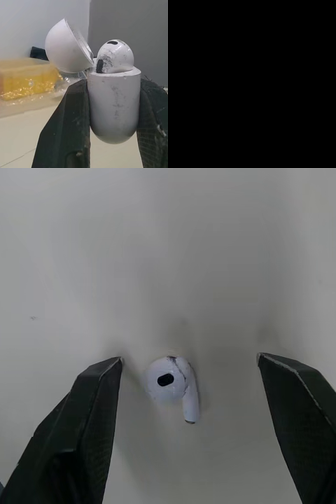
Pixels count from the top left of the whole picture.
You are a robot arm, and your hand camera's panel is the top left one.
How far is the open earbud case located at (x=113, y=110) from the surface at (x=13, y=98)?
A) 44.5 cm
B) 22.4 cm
A)
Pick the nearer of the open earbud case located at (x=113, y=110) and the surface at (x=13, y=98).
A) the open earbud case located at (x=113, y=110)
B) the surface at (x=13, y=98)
A)
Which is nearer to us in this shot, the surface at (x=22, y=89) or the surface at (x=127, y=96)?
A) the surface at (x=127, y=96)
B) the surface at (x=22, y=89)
A)
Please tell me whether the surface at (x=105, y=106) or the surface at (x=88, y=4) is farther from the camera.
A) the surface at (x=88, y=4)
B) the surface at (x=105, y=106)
A)
